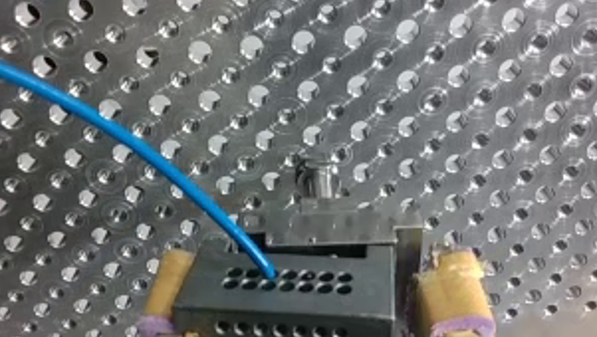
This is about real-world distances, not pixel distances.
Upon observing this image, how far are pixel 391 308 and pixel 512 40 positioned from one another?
16.0 centimetres

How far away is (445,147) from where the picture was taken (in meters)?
0.25

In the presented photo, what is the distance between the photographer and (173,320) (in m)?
0.11

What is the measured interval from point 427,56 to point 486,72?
2.5cm

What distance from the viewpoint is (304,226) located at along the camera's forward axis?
0.13 meters

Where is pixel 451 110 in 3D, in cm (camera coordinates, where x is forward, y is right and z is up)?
(24.4, 6.3, 2.4)

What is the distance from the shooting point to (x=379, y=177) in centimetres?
25.9

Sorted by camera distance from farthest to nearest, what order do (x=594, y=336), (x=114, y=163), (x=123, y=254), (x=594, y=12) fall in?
(x=594, y=336) → (x=123, y=254) → (x=114, y=163) → (x=594, y=12)

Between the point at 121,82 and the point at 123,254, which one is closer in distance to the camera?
the point at 121,82

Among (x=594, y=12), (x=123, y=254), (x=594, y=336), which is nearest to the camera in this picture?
(x=594, y=12)

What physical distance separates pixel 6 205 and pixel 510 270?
23.3 centimetres

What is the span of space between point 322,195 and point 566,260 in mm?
128

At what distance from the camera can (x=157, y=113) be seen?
0.24 meters

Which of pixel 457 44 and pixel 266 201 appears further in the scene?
pixel 266 201

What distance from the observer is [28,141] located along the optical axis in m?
0.25

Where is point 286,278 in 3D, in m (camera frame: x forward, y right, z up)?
(0.116, -0.002, -0.021)

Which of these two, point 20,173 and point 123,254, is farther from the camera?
point 123,254

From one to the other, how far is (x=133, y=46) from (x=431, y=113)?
0.12 metres

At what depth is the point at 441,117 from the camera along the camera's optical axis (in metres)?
0.25

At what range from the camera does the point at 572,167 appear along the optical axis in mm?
258

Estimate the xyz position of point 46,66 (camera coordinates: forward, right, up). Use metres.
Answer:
(0.235, -0.097, 0.039)

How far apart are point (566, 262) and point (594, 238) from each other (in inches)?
0.67

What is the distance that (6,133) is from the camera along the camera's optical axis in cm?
24.8
